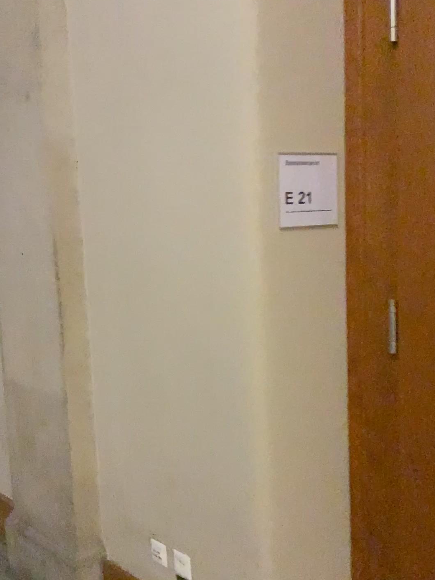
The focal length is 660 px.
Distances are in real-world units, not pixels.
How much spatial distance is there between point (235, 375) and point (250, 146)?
0.68m

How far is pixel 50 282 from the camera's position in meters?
2.50

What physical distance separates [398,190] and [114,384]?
126 centimetres

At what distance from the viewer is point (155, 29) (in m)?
2.09

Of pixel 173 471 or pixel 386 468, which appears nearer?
pixel 386 468

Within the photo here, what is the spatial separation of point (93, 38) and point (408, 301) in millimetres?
1423

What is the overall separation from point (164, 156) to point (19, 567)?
6.48 ft

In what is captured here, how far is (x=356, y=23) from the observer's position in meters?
1.90

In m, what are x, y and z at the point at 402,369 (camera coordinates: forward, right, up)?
(1.92, 0.54, -0.23)

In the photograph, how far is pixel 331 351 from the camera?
2.03 meters

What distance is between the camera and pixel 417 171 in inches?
71.4

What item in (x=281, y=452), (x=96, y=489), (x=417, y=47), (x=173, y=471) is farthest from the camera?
(x=96, y=489)

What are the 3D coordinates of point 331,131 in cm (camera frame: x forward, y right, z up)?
(194, 33, 47)

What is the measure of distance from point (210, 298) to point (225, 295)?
0.07 m

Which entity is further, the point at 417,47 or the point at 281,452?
the point at 281,452

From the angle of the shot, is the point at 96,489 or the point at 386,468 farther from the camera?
the point at 96,489

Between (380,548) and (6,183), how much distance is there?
1.96 metres

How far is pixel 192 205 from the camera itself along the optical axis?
204 centimetres

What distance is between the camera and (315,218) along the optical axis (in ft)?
6.34

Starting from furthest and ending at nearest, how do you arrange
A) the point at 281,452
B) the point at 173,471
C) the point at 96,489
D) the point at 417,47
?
the point at 96,489 → the point at 173,471 → the point at 281,452 → the point at 417,47

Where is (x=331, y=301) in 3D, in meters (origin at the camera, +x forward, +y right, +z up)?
(2.02, 0.35, -0.04)

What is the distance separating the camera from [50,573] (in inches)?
106

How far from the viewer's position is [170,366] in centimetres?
221
